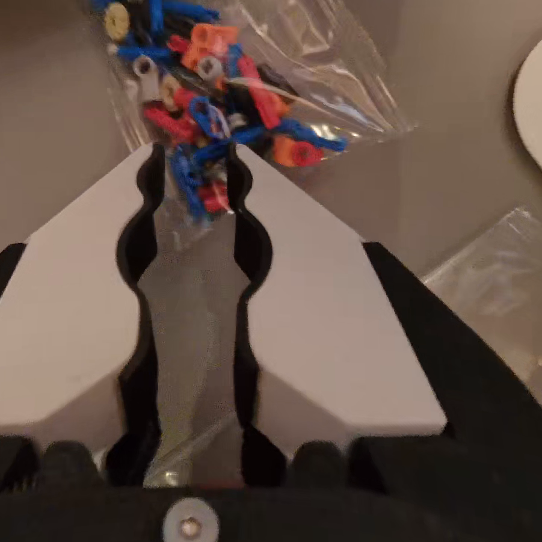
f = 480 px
Measure how far the bag at [201, 73] and the surface at [216, 391] are from each other. (Unit: cm) Answer: 10.7 cm
Tell me the distance between the camera and the surface at [216, 391]. (Unit: cm) Answer: 16.8 cm
If you stretched a string from the surface at [203, 66] straight to the surface at [15, 354], how long would it be in cm? Answer: 11.7 cm
camera to the bag at [201, 73] distance pls
(Unit: cm) Answer: 15.3 cm
Give the depth of the surface at [204, 229] relative to the camera. (Unit: cm) Answer: 16.8 cm
How far is the surface at [15, 354] from where the picture was taken in cm? Answer: 7.0 cm
is the surface at [439, 163] nearer to camera compared to the surface at [447, 355]
Return a boolean. Answer: False
Say which is more distant from the camera: the surface at [203, 66] or the surface at [141, 369]. Answer: The surface at [203, 66]
